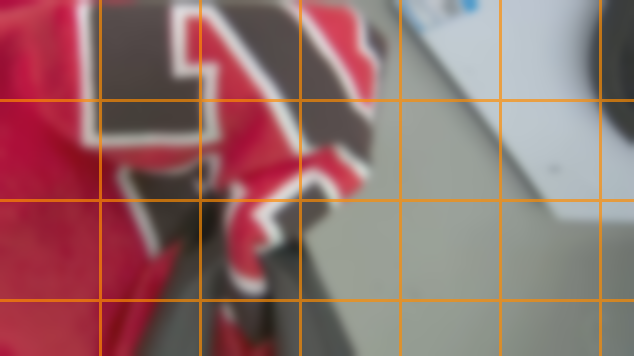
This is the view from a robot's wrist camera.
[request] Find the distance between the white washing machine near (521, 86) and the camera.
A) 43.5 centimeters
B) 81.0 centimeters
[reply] B)
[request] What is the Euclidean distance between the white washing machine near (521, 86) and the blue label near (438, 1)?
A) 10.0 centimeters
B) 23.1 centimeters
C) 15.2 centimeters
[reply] B)
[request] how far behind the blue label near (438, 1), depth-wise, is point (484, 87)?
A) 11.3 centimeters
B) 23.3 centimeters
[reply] A)
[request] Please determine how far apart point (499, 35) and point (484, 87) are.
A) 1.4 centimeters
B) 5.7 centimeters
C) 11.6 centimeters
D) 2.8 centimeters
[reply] C)
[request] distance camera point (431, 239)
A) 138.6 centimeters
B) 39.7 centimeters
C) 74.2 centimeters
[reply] C)
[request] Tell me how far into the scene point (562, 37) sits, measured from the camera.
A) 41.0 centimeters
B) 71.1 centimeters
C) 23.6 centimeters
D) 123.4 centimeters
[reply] B)
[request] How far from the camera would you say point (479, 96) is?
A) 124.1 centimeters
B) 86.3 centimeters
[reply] B)
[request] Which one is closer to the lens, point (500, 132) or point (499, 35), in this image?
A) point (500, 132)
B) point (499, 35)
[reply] B)
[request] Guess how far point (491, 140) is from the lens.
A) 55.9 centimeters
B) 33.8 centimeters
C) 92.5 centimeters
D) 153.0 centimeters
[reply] C)
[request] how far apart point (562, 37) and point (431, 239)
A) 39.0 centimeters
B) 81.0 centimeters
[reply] A)
